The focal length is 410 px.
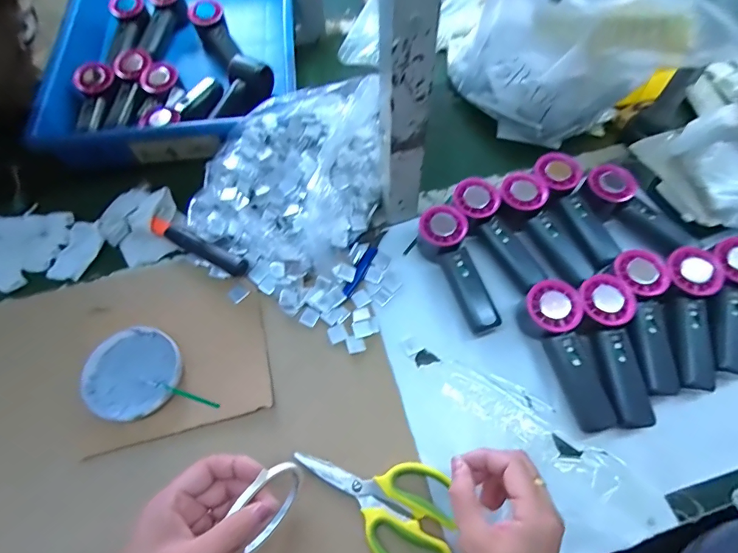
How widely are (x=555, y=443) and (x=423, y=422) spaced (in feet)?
0.446

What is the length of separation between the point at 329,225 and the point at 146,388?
0.905ft

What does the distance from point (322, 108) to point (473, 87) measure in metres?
0.252

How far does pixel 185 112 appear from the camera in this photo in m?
0.634

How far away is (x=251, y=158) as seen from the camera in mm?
560

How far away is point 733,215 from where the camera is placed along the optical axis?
0.501 m

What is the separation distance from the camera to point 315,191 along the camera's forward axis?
1.642 ft

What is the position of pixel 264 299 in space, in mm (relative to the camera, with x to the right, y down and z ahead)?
(-130, 28, 514)

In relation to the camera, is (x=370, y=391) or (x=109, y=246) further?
(x=109, y=246)

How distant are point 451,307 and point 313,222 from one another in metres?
0.196

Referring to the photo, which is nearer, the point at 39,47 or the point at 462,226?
the point at 462,226

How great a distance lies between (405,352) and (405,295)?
0.073m

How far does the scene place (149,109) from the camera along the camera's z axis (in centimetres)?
62.4

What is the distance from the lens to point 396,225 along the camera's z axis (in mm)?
554

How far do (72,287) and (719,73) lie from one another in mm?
1015

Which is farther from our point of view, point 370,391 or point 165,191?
point 165,191

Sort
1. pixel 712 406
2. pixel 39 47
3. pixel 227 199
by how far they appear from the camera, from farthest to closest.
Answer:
pixel 39 47
pixel 227 199
pixel 712 406

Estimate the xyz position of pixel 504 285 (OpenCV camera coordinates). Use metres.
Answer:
(0.168, 0.011, 0.510)

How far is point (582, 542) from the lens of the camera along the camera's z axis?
1.265 ft

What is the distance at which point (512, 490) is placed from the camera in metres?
0.330

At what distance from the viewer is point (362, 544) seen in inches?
15.13

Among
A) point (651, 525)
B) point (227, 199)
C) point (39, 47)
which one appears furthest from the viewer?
point (39, 47)

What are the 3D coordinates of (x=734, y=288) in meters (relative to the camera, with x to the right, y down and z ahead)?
(0.413, 0.013, 0.466)
